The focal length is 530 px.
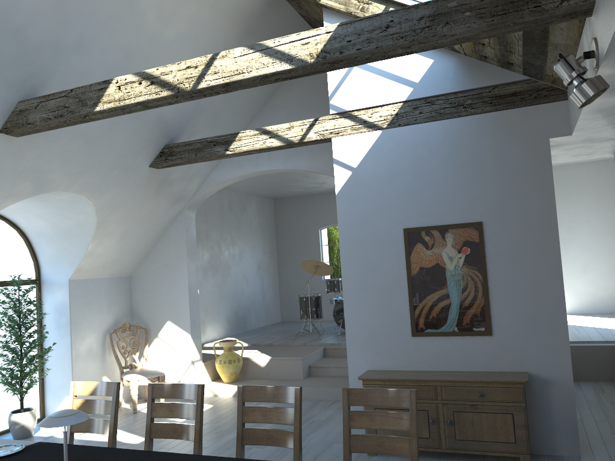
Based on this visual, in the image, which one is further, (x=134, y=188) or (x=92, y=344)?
(x=92, y=344)

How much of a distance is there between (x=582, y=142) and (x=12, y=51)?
499cm

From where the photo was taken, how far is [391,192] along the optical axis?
17.3ft

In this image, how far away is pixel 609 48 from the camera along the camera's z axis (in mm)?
2684

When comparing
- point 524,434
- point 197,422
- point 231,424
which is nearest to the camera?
point 197,422

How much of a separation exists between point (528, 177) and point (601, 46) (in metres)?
2.07

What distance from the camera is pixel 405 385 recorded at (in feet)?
15.8

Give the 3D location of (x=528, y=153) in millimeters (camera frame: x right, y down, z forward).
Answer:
(1994, -690, 4799)

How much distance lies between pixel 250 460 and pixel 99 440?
376 cm

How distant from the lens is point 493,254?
4883 millimetres

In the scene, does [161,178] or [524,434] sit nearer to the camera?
[524,434]

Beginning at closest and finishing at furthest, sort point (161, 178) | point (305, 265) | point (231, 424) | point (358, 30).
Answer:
point (358, 30) < point (231, 424) < point (161, 178) < point (305, 265)

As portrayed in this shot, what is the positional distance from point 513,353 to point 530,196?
56.0 inches

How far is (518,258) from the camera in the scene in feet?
15.7

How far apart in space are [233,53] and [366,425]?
2628mm

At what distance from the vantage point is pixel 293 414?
11.2 feet

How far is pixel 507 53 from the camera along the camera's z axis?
448cm

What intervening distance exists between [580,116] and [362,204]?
6.91 ft

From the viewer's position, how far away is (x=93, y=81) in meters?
4.92

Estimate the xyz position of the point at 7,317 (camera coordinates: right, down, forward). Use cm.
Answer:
(-362, 105, 643)

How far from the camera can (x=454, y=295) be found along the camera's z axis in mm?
4993

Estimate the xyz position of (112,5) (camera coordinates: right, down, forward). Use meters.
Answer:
(-1.64, -1.89, 4.48)
